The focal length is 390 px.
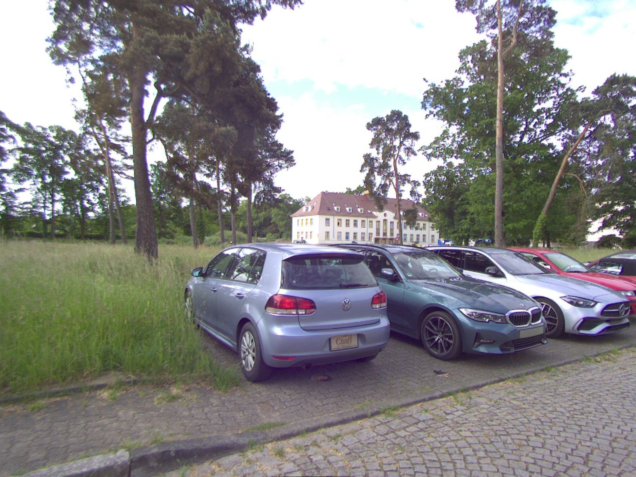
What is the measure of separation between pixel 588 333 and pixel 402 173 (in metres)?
56.8

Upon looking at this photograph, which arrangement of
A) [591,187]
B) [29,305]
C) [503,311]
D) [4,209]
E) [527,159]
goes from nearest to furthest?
1. [29,305]
2. [503,311]
3. [591,187]
4. [527,159]
5. [4,209]

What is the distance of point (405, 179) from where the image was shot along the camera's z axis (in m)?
61.1

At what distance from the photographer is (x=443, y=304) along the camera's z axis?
17.2ft

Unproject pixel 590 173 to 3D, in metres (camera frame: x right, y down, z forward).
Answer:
(31.40, -7.15, 45.43)

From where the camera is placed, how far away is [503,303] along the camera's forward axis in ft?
16.5

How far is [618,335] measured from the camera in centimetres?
674

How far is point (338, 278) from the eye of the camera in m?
4.60

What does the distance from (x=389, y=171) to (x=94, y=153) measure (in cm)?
4228

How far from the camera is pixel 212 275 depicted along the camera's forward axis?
5583 mm

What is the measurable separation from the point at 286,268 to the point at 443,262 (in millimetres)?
3827

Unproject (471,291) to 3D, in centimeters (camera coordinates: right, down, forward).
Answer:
(206, 69, 527)

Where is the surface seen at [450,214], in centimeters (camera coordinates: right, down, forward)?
(2668, -458, 7919)

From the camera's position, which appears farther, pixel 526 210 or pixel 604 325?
pixel 526 210

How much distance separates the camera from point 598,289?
662 centimetres

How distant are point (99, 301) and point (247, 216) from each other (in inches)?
1795

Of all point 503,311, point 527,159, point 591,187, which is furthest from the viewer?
point 527,159

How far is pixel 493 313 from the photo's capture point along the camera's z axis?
16.5 feet

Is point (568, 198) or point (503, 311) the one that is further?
point (568, 198)

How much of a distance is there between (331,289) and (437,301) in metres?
1.88

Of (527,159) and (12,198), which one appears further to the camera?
(12,198)

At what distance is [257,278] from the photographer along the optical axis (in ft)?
14.0

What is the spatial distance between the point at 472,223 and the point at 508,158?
84.2ft
